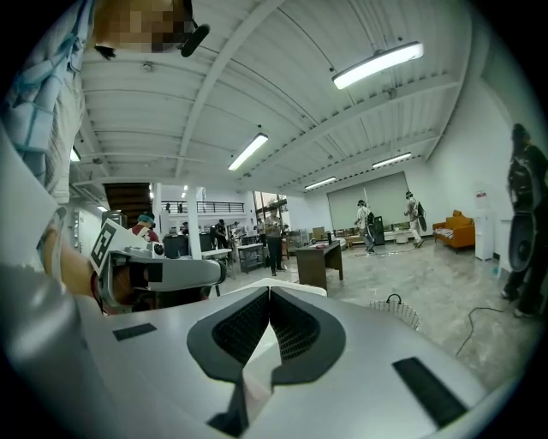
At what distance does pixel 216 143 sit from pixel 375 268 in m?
4.146

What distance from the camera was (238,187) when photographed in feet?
13.221

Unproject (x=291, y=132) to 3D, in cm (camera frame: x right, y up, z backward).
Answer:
(40.5, 176.8, -219.5)

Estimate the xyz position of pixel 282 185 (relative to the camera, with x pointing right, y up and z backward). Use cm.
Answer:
(43.9, 145.1, -485.1)

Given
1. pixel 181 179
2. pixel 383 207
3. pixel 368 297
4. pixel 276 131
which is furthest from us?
pixel 383 207

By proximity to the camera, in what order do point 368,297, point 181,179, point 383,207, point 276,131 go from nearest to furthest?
point 368,297 < point 276,131 < point 181,179 < point 383,207

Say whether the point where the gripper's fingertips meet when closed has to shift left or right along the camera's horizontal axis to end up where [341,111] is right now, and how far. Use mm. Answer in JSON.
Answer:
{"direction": "right", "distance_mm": 1220}

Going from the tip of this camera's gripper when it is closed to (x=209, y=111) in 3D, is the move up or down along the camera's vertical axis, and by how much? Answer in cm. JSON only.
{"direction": "up", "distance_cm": 170.3}

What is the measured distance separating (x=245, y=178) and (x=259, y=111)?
8.277ft

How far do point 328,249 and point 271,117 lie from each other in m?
2.295

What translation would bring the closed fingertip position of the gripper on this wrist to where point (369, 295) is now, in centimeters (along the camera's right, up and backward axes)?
(140.6, -96.8, -131.7)

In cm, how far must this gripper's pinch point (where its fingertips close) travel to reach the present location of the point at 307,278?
201.9

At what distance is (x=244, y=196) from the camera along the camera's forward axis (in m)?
5.185

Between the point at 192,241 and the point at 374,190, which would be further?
the point at 374,190

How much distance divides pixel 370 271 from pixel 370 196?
12.642 feet

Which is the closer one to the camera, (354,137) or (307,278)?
(307,278)

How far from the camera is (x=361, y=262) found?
2.797 meters

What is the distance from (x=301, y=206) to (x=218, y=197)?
11.331ft

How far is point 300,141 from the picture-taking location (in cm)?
233.0

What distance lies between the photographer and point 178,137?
1746mm

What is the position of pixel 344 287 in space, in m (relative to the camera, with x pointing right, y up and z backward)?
(1.232, -1.073, -1.851)

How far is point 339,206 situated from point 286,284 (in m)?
4.815

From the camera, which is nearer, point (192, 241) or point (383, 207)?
point (192, 241)

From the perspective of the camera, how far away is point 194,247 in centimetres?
282.8

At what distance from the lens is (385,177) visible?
408.0 centimetres

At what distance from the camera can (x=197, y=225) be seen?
2.973 meters

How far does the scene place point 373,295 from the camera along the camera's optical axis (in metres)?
1.385
